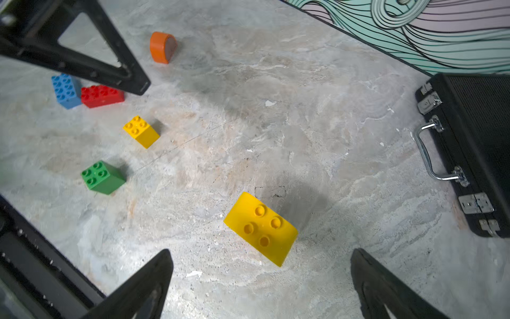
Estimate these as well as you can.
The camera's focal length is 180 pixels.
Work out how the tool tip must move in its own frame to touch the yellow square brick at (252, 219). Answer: 0.3 in left, 1.0 in down, 2.1 in forward
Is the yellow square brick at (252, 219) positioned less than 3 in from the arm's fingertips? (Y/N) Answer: Y
